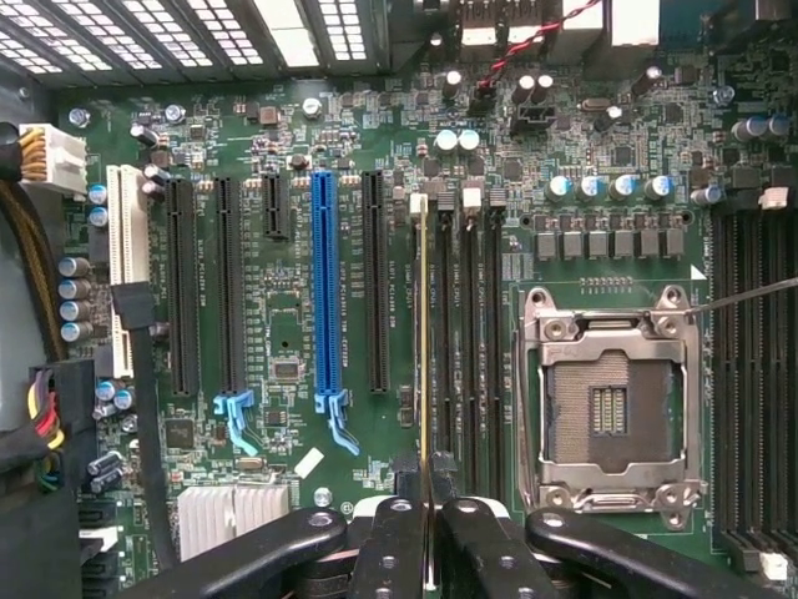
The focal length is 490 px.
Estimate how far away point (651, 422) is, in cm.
20.3
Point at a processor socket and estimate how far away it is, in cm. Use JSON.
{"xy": [614, 421], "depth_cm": 20.4}
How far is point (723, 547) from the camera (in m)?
0.201
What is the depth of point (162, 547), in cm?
20.7
